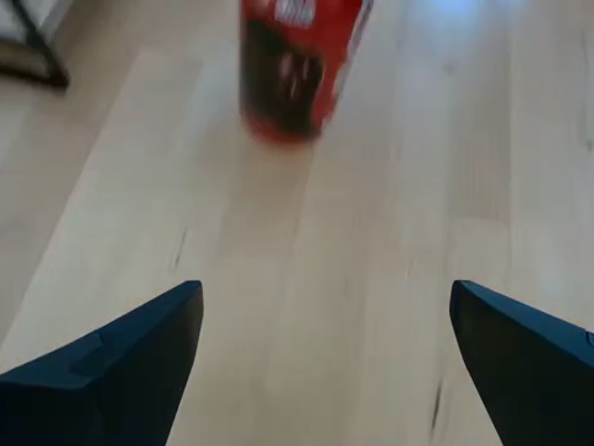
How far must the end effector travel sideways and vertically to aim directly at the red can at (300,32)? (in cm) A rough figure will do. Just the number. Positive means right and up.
(0, 8)
